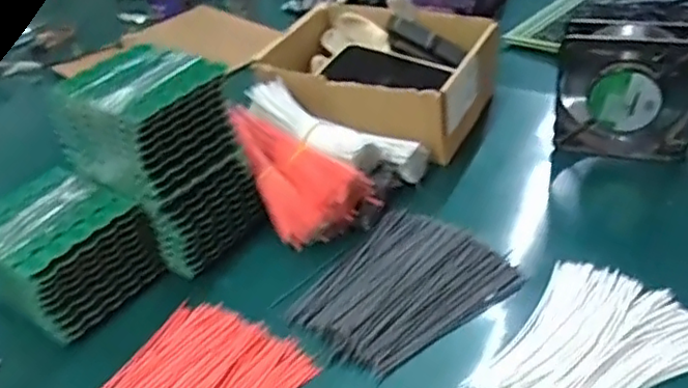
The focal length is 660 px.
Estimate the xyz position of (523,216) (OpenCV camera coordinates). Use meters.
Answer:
(0.181, 0.022, 0.669)

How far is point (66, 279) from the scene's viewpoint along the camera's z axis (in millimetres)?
491

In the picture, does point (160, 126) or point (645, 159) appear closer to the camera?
point (160, 126)

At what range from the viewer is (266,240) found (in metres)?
0.591

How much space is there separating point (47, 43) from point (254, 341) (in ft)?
2.512

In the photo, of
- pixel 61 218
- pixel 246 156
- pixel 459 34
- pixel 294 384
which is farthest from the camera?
pixel 459 34

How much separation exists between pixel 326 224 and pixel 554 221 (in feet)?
0.833

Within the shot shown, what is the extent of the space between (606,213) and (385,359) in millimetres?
312

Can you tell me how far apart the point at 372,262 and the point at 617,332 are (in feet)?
0.625

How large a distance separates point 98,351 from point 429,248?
27.8 centimetres

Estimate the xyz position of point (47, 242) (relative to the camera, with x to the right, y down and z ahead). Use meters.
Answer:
(-0.220, 0.036, 0.492)

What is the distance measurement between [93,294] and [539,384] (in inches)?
13.27

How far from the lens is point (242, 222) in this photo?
1.956 ft

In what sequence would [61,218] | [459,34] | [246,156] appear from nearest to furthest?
[61,218] → [246,156] → [459,34]

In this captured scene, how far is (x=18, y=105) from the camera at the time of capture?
977mm

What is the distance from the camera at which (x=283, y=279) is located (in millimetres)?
543

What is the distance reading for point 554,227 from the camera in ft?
2.213

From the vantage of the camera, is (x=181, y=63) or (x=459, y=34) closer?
(x=181, y=63)

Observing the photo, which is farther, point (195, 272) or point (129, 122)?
point (195, 272)

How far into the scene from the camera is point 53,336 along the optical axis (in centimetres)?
51.3

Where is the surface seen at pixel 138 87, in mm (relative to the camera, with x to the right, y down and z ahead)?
(-157, -81, 505)

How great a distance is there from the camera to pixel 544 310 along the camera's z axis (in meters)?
0.473

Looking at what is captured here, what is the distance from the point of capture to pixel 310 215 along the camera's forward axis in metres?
0.565
